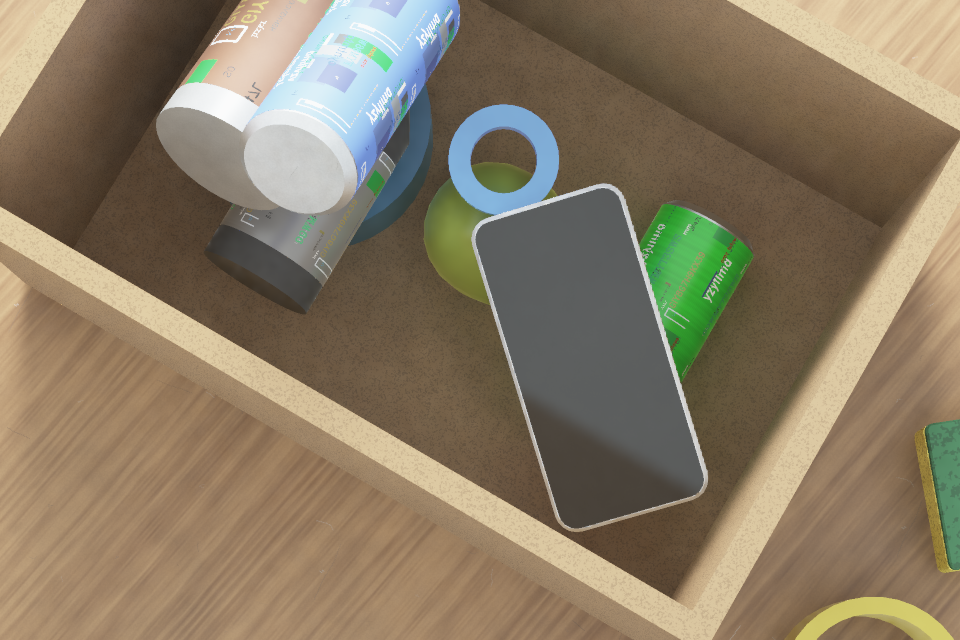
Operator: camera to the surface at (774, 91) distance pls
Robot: That's 112.4 cm.
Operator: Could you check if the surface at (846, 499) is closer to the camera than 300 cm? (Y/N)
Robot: Y
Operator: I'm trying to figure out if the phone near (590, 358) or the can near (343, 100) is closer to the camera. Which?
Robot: I'd say the can.
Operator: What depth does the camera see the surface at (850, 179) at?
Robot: The camera is 119.2 cm from the surface at (850, 179).
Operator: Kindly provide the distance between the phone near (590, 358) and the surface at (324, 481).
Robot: Best guess: 16.8 cm.
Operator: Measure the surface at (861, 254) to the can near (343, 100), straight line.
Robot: That's roughly 35.8 cm.
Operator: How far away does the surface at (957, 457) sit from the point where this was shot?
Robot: It's 119.2 cm away.
